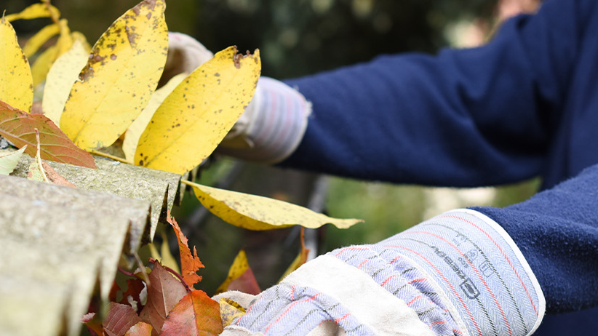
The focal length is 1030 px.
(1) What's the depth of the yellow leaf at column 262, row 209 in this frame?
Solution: 68.3 centimeters
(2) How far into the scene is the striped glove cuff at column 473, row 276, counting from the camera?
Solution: 65.7 centimeters
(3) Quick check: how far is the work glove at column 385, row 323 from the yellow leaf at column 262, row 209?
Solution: 12.0 centimeters
